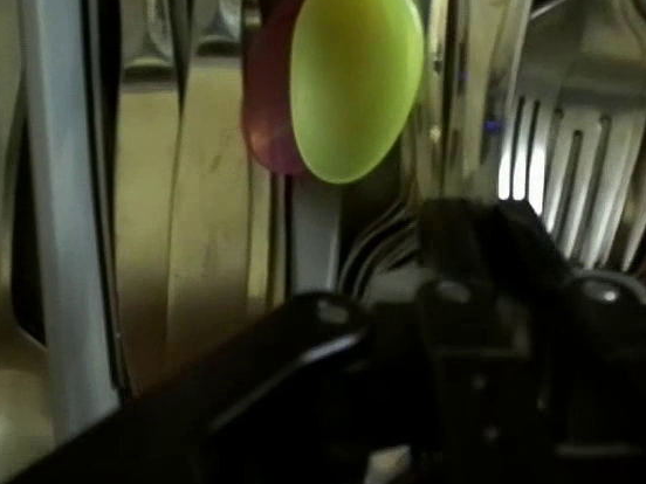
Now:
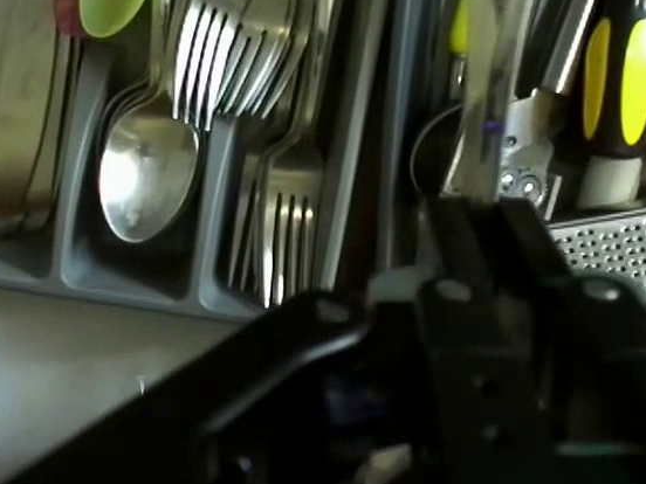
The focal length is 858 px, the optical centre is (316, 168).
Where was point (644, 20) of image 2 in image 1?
out of view
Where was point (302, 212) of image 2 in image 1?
out of view
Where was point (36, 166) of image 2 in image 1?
hidden
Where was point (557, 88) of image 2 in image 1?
out of view
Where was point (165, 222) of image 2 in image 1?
hidden
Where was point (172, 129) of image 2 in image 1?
hidden
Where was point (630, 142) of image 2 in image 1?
out of view
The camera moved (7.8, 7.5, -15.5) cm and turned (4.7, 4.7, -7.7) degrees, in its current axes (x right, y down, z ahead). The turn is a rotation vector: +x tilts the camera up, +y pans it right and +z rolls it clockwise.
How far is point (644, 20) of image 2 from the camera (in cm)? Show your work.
Same point in image 1: out of view, so can't triangulate
Depth by eye ≈ 34.3 cm
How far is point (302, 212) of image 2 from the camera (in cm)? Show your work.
Same point in image 1: out of view, so can't triangulate
Depth by eye ≈ 39.0 cm
